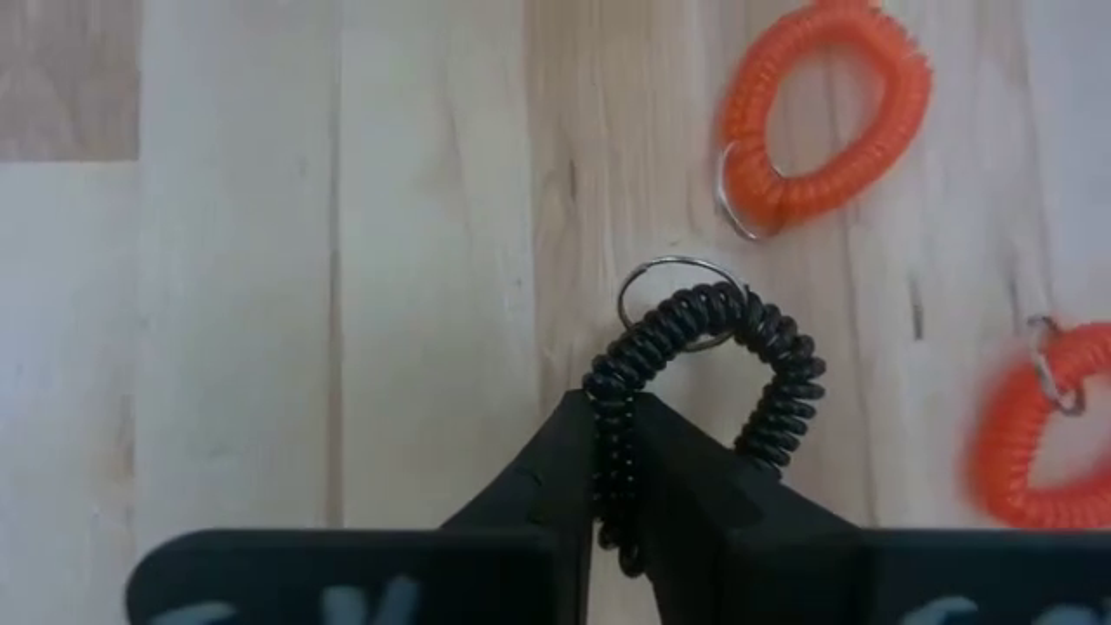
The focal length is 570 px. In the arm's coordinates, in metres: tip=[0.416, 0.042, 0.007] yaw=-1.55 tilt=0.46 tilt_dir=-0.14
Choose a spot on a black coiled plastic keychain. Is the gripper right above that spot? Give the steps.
Black coiled plastic keychain: at (719, 311)
Spot straight below the gripper: (599, 407)
Gap right in the image ~ 0.020 m
Gap up in the image ~ 0.020 m
Image right, in the arm's axes = (cos(yaw), sin(yaw)) = (cos(-1.55), sin(-1.55)) = (0.021, -1.000)
Image up, in the arm's axes = (-sin(yaw), cos(yaw)) = (1.000, 0.021)
Move = gap right * image right + gap up * image up = 0.020 * (0.021, -1.000) + 0.020 * (1.000, 0.021) = (0.020, -0.020) m
Target = tip + move = (0.416, 0.042) + (0.020, -0.020) = (0.436, 0.022) m
Length of the move = sqrt(0.020**2 + (-0.020)**2) = 0.028 m
Lined up (within 0.02 m)? 0.028 >= 0.02, so no
